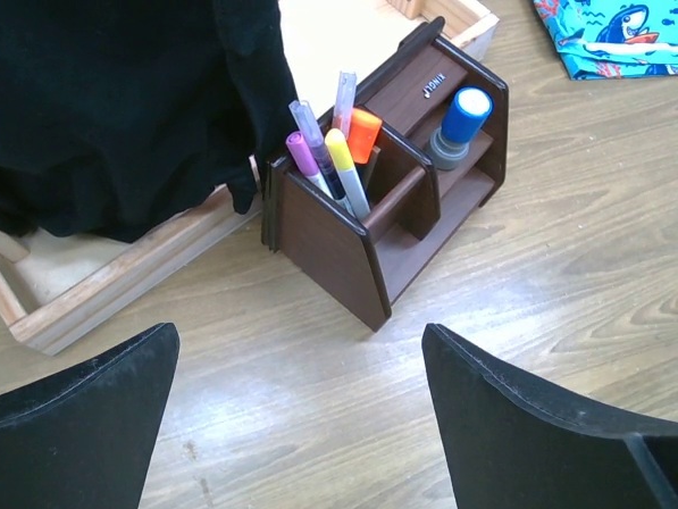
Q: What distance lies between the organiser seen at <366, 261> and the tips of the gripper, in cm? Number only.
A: 17.2
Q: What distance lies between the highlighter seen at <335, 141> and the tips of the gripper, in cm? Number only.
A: 17.4
